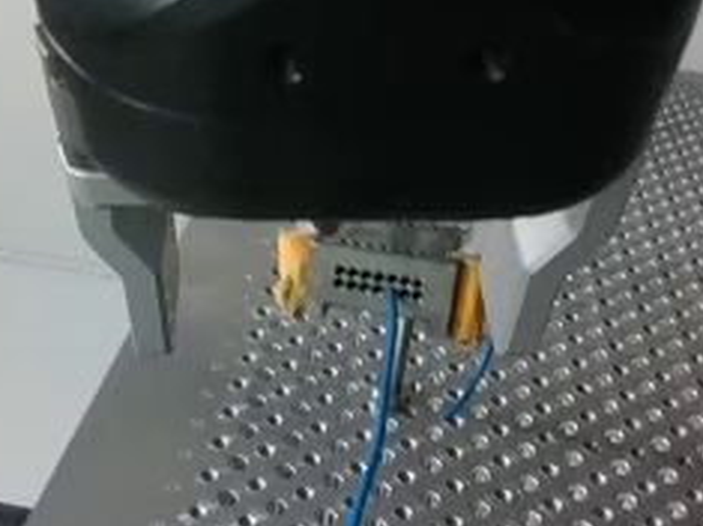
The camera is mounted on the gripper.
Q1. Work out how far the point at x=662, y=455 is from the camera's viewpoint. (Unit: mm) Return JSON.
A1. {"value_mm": 420}

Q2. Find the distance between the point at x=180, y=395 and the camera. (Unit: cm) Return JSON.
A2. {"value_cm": 41.1}

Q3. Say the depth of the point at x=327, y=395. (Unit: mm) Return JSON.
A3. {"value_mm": 425}

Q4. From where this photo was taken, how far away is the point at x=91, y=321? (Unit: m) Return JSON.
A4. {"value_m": 1.536}

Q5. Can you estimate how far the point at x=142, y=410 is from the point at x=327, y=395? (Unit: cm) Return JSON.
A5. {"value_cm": 8.6}

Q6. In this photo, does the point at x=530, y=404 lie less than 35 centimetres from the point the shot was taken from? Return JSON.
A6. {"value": false}

